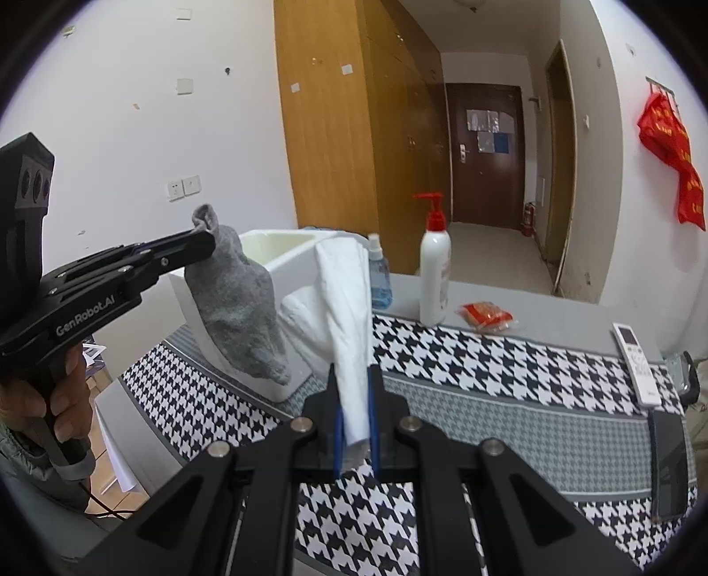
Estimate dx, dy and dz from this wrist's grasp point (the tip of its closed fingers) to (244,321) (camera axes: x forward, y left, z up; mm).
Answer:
(60, 82, 22)

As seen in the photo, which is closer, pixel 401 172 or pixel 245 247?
pixel 245 247

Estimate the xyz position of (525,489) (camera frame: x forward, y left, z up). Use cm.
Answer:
(4.3, -4.1, -4.5)

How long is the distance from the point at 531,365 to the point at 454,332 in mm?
131

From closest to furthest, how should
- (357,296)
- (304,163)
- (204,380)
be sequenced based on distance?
1. (357,296)
2. (204,380)
3. (304,163)

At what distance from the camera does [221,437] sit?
266 millimetres

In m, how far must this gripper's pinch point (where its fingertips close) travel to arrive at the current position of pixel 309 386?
0.224

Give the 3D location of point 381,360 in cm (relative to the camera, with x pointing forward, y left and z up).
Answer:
(36.3, -3.7, -8.0)

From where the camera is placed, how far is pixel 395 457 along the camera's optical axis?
0.065 m

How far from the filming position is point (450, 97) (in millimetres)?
2708

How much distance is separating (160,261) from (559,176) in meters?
2.849

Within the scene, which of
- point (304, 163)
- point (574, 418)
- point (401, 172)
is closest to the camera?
point (574, 418)

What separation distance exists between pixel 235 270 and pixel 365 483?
0.218 metres

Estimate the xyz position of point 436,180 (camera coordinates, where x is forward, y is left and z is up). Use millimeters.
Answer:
(2616, -882, 1294)

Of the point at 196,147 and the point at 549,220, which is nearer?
the point at 196,147

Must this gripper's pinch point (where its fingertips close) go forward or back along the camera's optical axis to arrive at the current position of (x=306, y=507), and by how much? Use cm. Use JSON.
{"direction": "forward", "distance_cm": 6.5}

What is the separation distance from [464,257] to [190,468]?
2.735 m

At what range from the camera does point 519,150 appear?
264.2cm

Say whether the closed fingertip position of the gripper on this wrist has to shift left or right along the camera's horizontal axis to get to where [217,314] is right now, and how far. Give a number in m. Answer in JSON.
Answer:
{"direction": "left", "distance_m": 0.100}

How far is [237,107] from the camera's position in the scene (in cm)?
108.4

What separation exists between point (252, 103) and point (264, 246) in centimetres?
134.9

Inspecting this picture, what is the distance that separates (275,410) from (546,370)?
0.361 m

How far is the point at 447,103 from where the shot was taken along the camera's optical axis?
9.104 feet

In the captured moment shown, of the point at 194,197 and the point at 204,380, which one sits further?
the point at 194,197

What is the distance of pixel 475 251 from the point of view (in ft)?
8.604

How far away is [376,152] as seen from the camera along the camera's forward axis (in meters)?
1.313

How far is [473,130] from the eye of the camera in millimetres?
2822
